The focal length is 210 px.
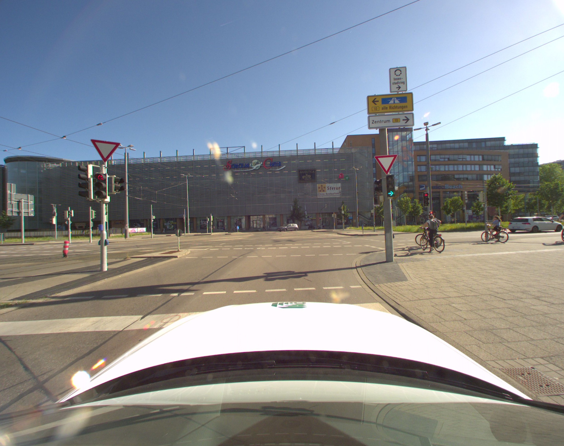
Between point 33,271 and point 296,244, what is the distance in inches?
471

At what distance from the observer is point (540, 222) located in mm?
18995

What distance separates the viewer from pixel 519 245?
10221 millimetres

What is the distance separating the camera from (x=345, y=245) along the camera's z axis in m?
14.0

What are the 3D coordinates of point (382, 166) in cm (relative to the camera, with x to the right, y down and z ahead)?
(363, -204, 792)

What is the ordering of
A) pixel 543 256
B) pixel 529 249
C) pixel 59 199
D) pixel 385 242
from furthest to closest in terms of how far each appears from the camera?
pixel 59 199 > pixel 385 242 > pixel 529 249 > pixel 543 256

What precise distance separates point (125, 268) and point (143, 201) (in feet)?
229

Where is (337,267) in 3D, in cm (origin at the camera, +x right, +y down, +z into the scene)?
(184, 159, 749)

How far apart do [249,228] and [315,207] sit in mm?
21267

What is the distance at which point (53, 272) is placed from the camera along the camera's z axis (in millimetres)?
6954

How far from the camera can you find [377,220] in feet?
220

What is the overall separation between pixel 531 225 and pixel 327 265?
2332cm

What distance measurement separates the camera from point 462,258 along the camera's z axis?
7548 mm

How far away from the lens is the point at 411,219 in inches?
2612

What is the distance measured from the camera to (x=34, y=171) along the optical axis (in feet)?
219

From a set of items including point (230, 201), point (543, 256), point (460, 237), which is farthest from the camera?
point (230, 201)

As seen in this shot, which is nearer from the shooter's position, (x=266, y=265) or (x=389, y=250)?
(x=266, y=265)

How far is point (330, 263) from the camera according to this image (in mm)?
8015

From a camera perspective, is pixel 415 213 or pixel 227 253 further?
pixel 415 213

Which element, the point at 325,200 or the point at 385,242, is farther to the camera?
the point at 325,200

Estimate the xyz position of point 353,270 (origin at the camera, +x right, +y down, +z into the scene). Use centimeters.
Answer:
(223, 157, 693)

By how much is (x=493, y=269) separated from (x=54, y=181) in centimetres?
10398

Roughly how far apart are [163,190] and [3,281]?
6667 cm
